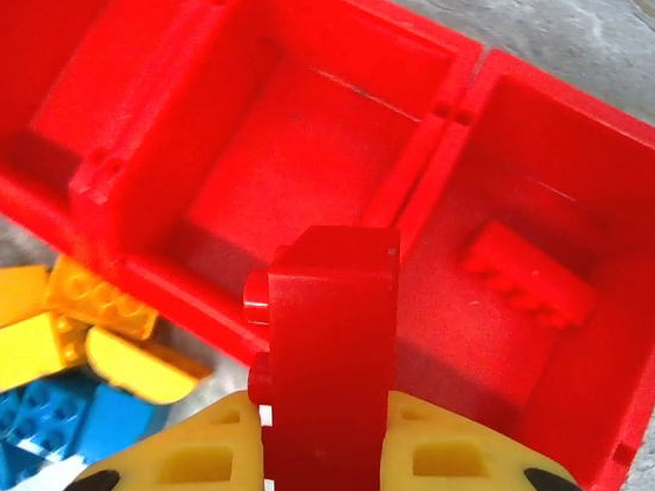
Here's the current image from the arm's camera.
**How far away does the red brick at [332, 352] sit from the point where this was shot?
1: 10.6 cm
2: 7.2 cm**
2

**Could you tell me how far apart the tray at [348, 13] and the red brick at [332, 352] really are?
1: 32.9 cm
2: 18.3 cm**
2

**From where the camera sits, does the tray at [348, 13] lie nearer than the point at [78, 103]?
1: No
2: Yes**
2

